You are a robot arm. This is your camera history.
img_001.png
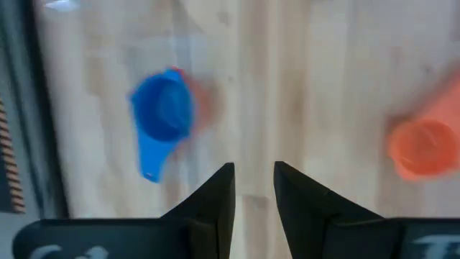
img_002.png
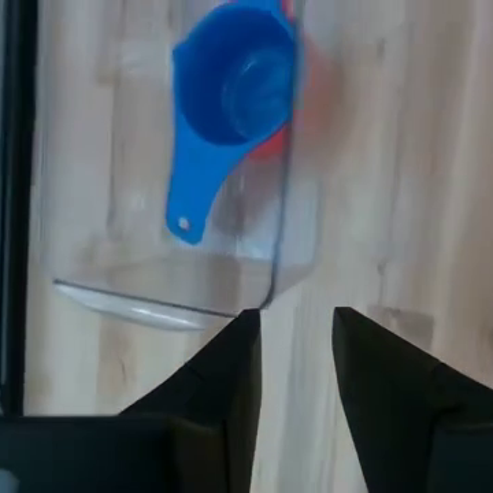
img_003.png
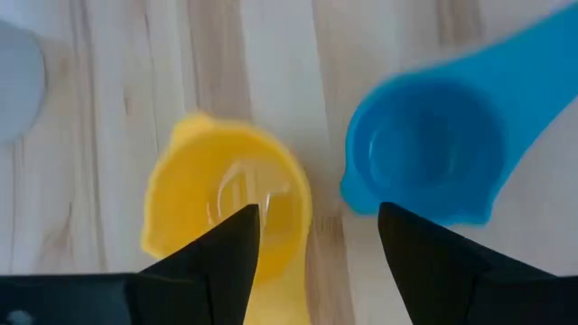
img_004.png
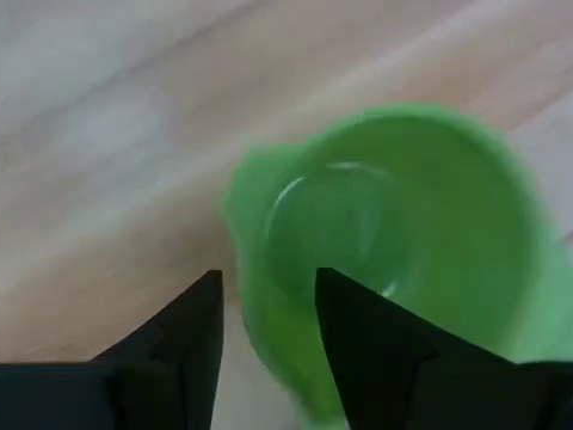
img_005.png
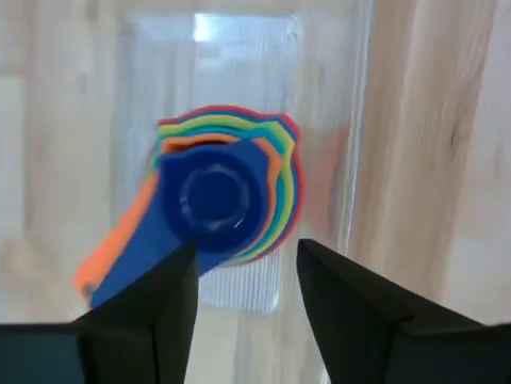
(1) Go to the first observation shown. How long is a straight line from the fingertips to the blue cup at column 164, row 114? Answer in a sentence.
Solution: The separation between the fingertips and the blue cup at column 164, row 114 measures 21.6 cm.
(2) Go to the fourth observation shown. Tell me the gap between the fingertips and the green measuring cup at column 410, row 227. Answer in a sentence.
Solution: Distance from the claw tips to the green measuring cup at column 410, row 227 is estimated at 5.2 cm.
